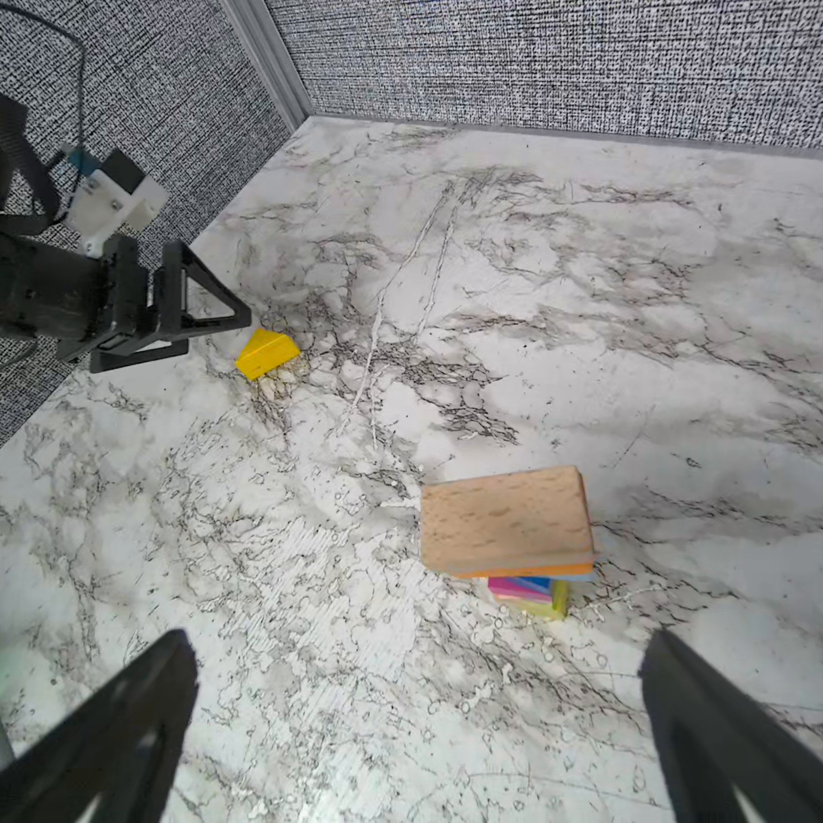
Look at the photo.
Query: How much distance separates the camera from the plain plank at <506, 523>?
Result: Measured from the camera, the plain plank at <506, 523> is 163 millimeters away.
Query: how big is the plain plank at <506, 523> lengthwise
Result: A ruler laid along the plain plank at <506, 523> would read about 59 millimeters.
